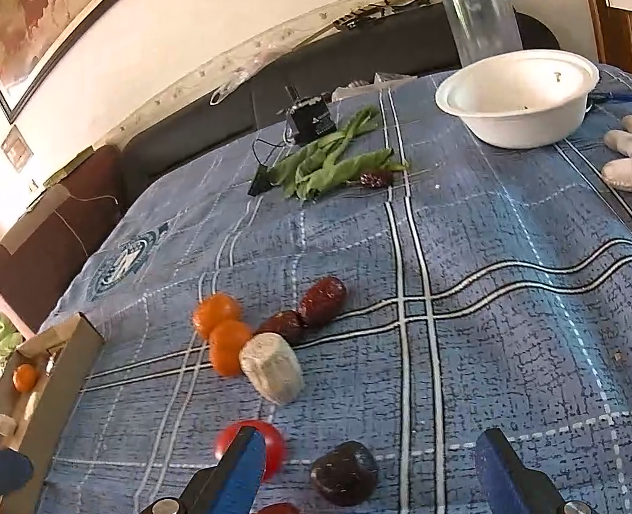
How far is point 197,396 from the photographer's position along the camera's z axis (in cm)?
21.8

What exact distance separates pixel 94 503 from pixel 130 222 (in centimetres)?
53.9

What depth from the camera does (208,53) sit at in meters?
1.475

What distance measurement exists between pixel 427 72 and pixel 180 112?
101.7 cm

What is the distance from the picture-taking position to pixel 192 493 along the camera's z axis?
2.94 inches

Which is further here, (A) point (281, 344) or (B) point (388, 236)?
(B) point (388, 236)

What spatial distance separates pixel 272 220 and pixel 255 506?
245mm

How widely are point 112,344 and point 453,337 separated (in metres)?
0.311

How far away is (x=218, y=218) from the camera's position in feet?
1.401

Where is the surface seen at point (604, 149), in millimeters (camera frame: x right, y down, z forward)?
(226, -102, 236)

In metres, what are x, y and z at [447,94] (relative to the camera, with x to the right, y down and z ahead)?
(0.113, -0.155, 0.315)

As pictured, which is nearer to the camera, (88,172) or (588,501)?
(588,501)

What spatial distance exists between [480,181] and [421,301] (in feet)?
0.370

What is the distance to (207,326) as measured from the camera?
0.236 meters

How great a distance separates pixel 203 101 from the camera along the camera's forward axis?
1437 mm

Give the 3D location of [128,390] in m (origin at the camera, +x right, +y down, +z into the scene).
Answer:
(-0.149, 0.095, 0.256)

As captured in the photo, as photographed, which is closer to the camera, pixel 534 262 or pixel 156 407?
pixel 534 262

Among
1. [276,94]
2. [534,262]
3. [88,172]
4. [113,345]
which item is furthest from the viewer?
[88,172]

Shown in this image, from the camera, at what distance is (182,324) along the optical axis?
286mm

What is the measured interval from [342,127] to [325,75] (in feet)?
2.788

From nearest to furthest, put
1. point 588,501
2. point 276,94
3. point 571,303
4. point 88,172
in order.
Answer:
1. point 588,501
2. point 571,303
3. point 276,94
4. point 88,172

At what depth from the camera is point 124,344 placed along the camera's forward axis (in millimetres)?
314

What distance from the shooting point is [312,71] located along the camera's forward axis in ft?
4.016
